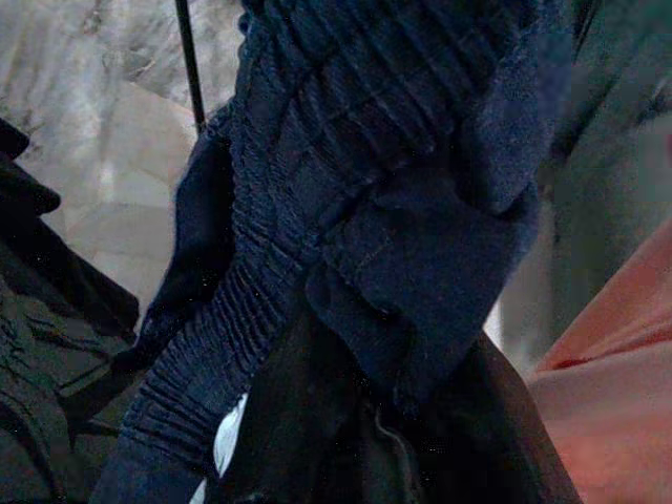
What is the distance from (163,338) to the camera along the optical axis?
113mm

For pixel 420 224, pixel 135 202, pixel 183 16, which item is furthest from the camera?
pixel 135 202

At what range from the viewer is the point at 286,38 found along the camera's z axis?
65mm

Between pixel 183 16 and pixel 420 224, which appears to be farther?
pixel 183 16

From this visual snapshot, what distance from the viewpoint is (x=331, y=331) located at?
65 mm

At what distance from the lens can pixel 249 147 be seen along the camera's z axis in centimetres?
7.7

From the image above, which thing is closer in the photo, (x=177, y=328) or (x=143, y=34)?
(x=177, y=328)

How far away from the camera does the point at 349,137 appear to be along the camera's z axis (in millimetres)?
64

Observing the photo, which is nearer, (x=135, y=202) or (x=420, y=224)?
(x=420, y=224)

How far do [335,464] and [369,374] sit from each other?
1.3 cm

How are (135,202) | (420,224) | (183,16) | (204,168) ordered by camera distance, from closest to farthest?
1. (420,224)
2. (204,168)
3. (183,16)
4. (135,202)

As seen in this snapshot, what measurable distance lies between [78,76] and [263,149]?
1176 millimetres

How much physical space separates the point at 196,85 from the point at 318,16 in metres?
0.69

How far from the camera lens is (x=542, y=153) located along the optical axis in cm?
6.3

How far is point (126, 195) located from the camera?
85.2 cm

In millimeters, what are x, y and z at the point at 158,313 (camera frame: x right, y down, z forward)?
(-47, 18, 112)

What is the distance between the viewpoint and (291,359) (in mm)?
62

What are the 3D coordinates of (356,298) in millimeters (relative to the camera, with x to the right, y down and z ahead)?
(3, 8, 65)

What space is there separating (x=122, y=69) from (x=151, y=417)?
3.686 ft

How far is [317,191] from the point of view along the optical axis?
0.225ft

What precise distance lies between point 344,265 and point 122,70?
1161 mm

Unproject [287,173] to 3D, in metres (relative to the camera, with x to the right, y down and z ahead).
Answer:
(-0.008, -0.013, 0.073)

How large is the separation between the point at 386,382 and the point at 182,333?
0.206 feet
